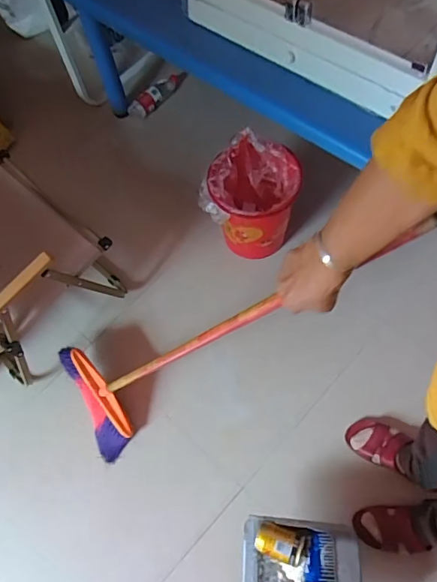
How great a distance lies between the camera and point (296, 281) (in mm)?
572

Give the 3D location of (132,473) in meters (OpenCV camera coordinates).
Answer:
(-0.229, 0.486, 1.166)

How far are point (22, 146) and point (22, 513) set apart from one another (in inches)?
48.97

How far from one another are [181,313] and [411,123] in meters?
1.080

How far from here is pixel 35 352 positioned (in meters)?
1.285

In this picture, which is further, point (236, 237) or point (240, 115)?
point (240, 115)

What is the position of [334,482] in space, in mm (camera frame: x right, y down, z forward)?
(300, 502, 1170)

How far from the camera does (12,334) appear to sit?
1061 millimetres

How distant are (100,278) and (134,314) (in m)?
0.155

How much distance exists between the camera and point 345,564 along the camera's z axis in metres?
0.896

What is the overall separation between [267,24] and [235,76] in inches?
4.86

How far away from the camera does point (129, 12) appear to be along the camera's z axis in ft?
3.576

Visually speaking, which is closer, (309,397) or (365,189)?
(365,189)

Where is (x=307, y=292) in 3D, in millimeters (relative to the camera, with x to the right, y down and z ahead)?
(106, 3, 557)

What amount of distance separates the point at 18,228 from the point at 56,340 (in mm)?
340

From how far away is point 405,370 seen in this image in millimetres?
1195

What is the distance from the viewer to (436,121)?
0.350 metres

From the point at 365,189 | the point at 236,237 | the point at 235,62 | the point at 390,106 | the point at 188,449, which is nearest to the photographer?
the point at 365,189

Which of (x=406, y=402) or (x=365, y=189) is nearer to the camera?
(x=365, y=189)

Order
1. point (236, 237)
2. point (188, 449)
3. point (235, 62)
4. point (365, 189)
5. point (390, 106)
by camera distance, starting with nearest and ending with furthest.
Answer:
point (365, 189) < point (390, 106) < point (235, 62) < point (188, 449) < point (236, 237)

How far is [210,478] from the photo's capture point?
3.844 ft

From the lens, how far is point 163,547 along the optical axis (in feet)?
3.609

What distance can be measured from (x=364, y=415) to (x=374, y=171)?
93.3 cm
